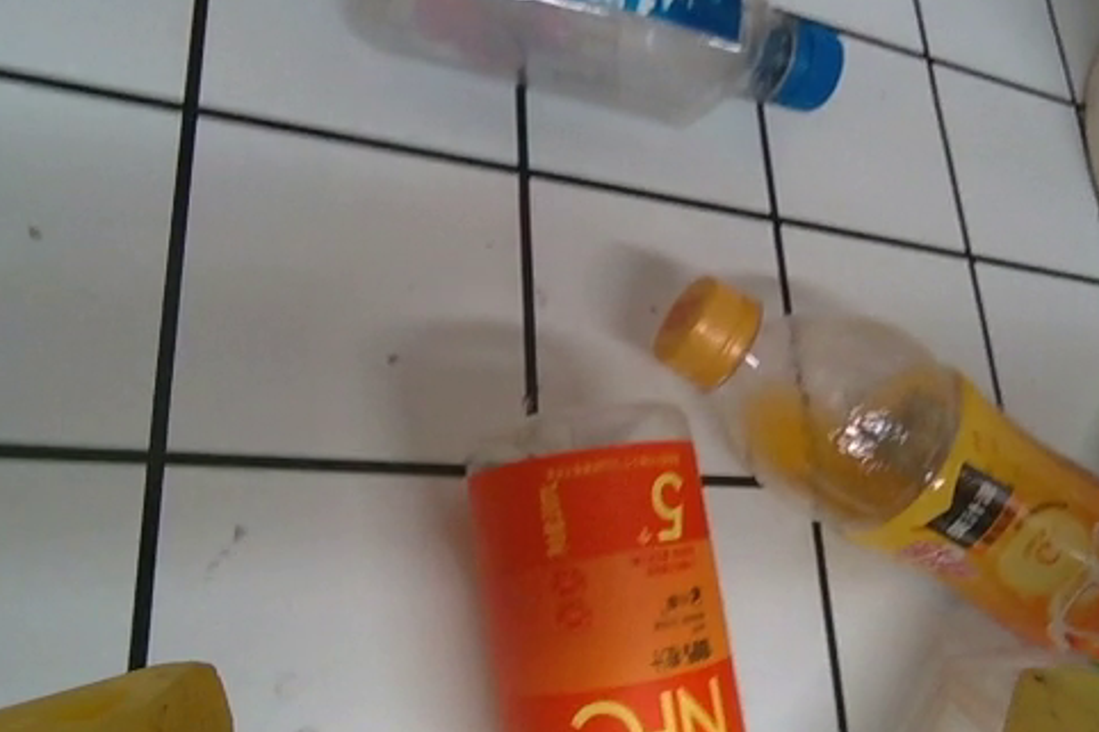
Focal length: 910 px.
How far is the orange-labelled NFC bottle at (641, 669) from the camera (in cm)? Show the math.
Actual size: about 5.5 cm
Edge pixels: (496, 694), (732, 655)
Size in pixels = sqrt((732 - 496)^2 + (694 - 655)^2) = 239 px
Distance from the camera = focal length * actual size / size in pixels = 910 * 5.5 / 239 = 20.9 cm
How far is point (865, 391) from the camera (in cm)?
25.9
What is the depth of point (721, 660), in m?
0.208
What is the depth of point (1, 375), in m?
0.211
